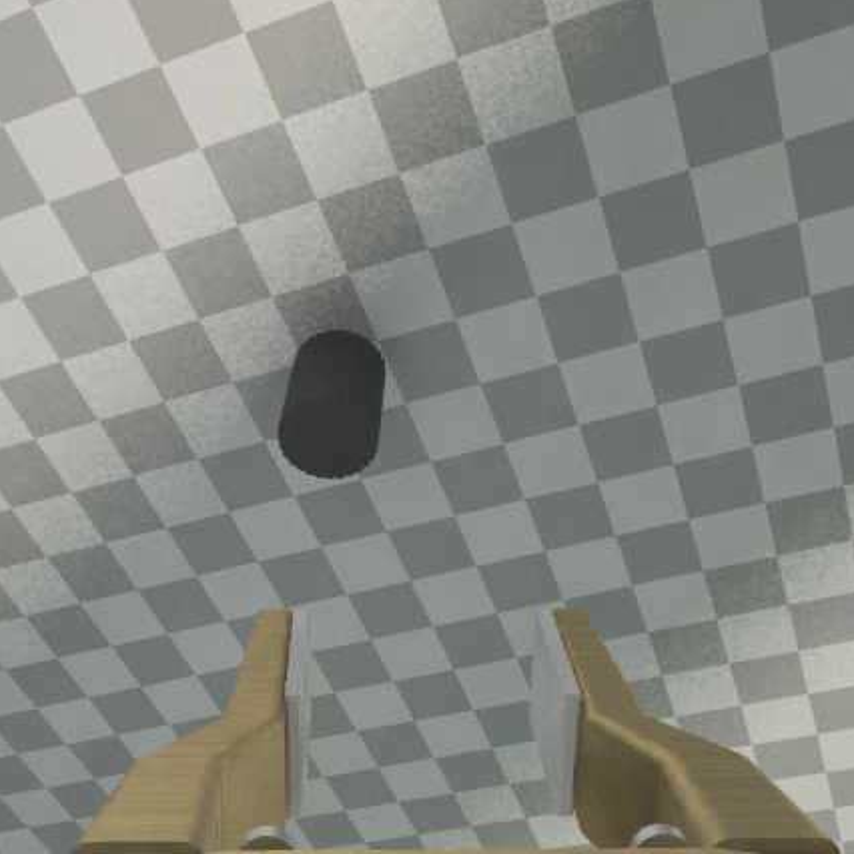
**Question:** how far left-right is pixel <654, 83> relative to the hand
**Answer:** 3.8cm right

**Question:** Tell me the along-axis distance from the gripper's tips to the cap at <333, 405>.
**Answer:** 4.1cm

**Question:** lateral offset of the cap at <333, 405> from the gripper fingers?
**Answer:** 1.3cm left

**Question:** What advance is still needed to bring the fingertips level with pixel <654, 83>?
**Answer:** 4.3cm

